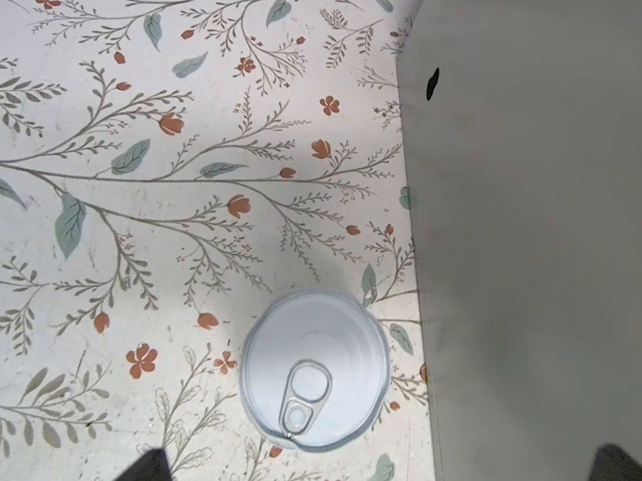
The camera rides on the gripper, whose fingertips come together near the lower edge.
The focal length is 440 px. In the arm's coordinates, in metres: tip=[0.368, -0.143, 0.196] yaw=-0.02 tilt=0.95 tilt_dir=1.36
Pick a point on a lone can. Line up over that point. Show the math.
Lone can: pixel (316, 370)
Spot straight below the gripper: (295, 462)
Error right in the image ≈ 0.001 m
Error up in the image ≈ 0.039 m
Image right, in the arm's axes = (cos(yaw), sin(yaw)) = (cos(-0.02), sin(-0.02)) = (1.000, -0.020)
Image up, in the arm's axes = (-sin(yaw), cos(yaw)) = (0.020, 1.000)
Move = error right × image right + error up × image up = 0.001 × (1.000, -0.020) + 0.039 × (0.020, 1.000) = (0.002, 0.039) m
Target = tip + move = (0.368, -0.143) + (0.002, 0.039) = (0.370, -0.104) m
Length of the move = √(0.002² + 0.039²) = 0.039 m
Lined up to begin with (within 0.02 m)? 0.039 ≥ 0.02, so no
